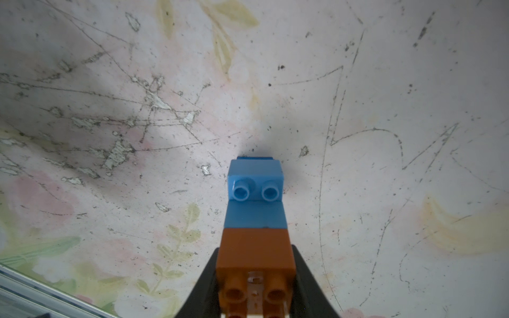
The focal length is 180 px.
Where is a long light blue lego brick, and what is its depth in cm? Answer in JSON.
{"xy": [248, 214], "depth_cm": 9.4}
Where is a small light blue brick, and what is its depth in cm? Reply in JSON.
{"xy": [255, 176], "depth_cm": 10.2}
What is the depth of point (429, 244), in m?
0.20
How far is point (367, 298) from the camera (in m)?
0.23
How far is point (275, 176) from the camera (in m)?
0.10
